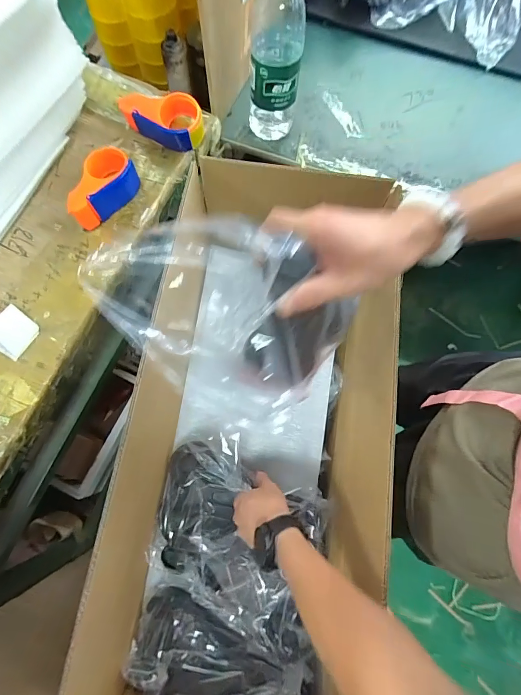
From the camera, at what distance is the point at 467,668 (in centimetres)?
118.6

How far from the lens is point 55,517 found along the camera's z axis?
1066 millimetres

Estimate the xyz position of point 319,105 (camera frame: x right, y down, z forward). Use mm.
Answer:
(149, -617, 883)

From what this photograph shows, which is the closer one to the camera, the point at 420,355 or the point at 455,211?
the point at 455,211

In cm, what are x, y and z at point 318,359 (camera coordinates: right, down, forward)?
(7.8, 1.6, 49.3)

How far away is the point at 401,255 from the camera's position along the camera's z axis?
27.3 centimetres

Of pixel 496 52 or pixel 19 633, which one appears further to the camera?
pixel 496 52

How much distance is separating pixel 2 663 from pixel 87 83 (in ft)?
3.585

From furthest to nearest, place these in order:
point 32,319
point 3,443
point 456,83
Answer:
1. point 456,83
2. point 32,319
3. point 3,443

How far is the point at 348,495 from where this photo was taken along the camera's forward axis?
1.884 ft

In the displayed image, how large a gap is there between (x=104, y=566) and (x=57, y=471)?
1.716ft

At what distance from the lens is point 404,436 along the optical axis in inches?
24.15

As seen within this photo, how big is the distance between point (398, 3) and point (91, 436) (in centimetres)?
158.5

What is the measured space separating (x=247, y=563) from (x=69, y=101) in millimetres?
901

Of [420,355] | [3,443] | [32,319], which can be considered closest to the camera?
[3,443]

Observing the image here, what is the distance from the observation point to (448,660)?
1200 millimetres

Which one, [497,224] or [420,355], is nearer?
[497,224]

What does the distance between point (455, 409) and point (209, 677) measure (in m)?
0.514

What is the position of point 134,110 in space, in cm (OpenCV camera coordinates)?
(-23.9, -44.7, 64.1)

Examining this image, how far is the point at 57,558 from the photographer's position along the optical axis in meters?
0.990

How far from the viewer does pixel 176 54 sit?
2.273 feet

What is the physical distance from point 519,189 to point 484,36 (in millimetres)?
989

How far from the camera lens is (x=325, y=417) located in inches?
25.92
